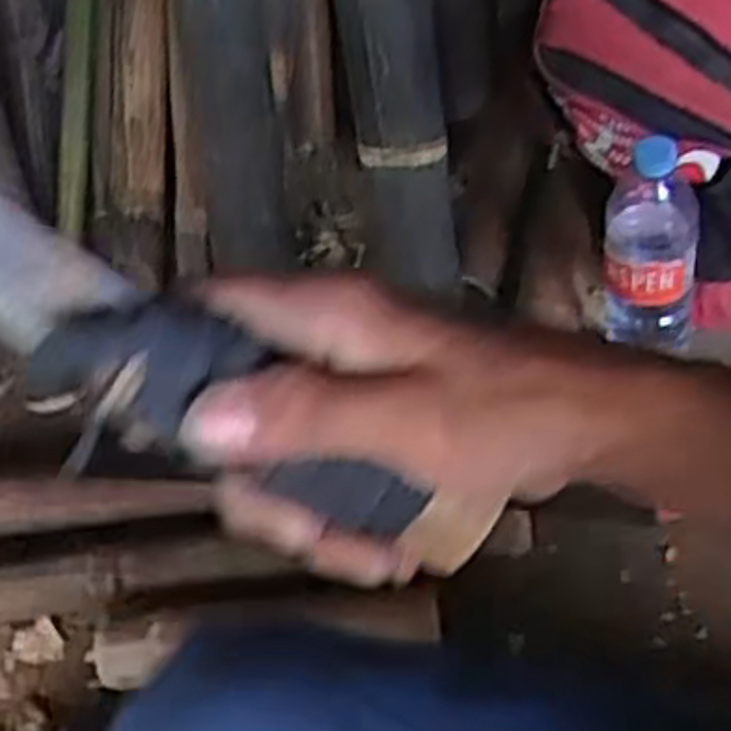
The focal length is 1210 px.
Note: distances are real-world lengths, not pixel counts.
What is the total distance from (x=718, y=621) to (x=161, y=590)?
403mm

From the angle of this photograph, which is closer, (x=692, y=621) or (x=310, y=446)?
(x=310, y=446)

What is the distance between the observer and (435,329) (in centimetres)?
34.7

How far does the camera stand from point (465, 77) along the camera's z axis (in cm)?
117.8

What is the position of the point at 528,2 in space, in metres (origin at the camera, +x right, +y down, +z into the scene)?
(0.161, -0.359, 1.180)

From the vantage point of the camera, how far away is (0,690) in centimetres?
90.0

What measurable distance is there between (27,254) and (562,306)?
748 millimetres

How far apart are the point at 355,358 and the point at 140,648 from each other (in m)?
0.554

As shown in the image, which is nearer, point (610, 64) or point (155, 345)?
point (155, 345)

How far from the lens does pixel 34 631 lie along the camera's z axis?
0.917 meters

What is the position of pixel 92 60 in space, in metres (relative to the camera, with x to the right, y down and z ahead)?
(-0.256, -0.286, 1.114)

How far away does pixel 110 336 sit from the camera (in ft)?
1.131

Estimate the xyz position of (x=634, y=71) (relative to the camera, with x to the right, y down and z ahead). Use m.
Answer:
(0.217, -0.237, 0.966)

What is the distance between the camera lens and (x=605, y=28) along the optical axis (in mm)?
975

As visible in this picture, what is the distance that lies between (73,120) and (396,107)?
1.302 ft

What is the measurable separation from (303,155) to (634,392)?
91.1 centimetres

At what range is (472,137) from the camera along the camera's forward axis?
3.921 ft

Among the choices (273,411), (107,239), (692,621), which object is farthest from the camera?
(107,239)

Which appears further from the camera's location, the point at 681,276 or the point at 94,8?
the point at 94,8

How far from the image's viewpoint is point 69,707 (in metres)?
0.898

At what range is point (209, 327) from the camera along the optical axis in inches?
13.94

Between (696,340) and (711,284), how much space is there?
0.048m

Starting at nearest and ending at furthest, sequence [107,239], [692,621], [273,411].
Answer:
[273,411]
[692,621]
[107,239]
